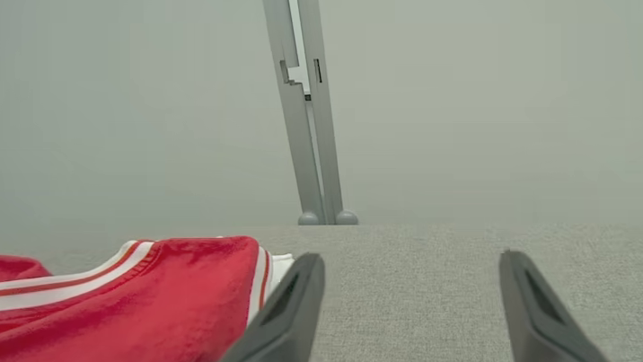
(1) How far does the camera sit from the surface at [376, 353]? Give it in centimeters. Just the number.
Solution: 27.4
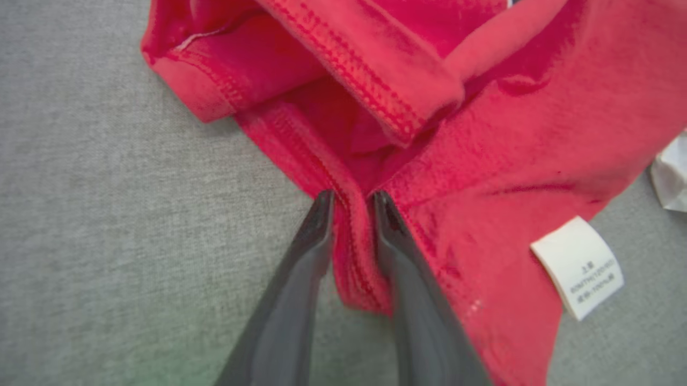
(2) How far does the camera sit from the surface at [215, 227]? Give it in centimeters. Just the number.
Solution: 8.6
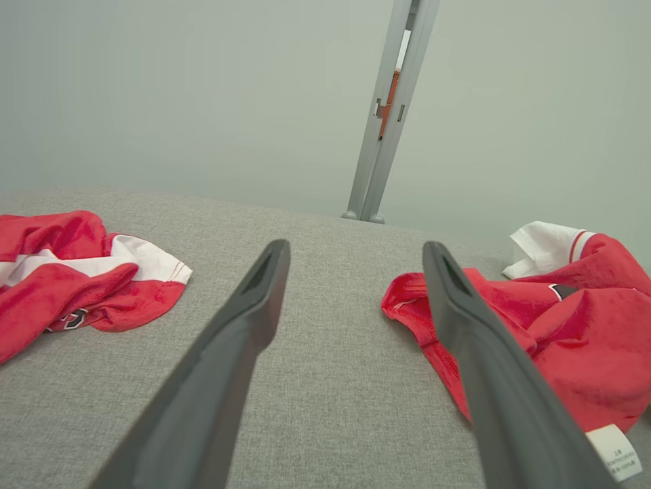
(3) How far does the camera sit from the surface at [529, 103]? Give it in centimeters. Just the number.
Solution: 68.0
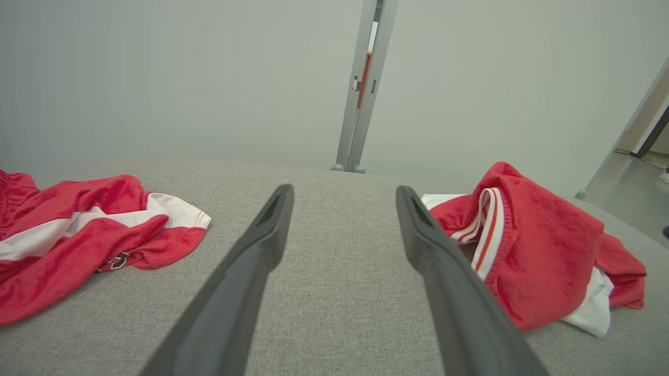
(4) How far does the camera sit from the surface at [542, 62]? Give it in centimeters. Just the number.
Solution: 71.5
